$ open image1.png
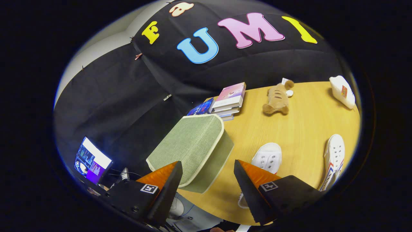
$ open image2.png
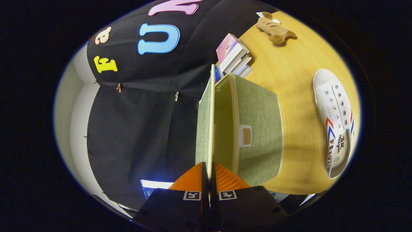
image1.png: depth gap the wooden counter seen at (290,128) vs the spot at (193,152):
5.0 centimeters
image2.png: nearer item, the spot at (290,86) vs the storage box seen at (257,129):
The storage box seen at (257,129)
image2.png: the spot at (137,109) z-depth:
86.9 centimeters
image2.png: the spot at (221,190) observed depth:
7.2 centimeters
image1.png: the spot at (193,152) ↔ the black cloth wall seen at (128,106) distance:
94.6 centimeters
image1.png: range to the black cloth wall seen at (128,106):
79.5 centimeters
